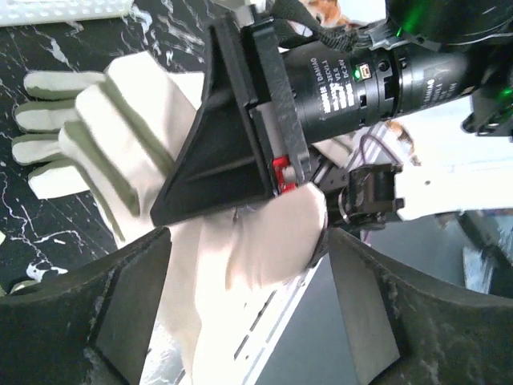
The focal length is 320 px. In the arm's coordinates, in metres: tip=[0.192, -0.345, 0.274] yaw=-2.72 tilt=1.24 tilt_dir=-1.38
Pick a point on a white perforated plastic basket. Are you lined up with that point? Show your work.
White perforated plastic basket: pixel (17, 12)
Where the gripper would land if it went straight down: (211, 244)
Error right in the picture ≈ -0.144 m
Error up in the picture ≈ 0.248 m
Picture right, in the arm's axes = (cos(yaw), sin(yaw)) = (cos(-2.72), sin(-2.72)) = (-0.912, -0.409)
Picture up, in the arm's axes = (-sin(yaw), cos(yaw)) = (0.409, -0.912)
Move = error right · picture right + error up · picture up = -0.144 · (-0.912, -0.409) + 0.248 · (0.409, -0.912) = (0.233, -0.167) m
New position = tip + move = (0.192, -0.345) + (0.233, -0.167) = (0.425, -0.512) m
Distance to move = √(0.233² + (-0.167)²) = 0.287 m
Lined up (within 0.02 m)? 0.287 ≥ 0.02, so no
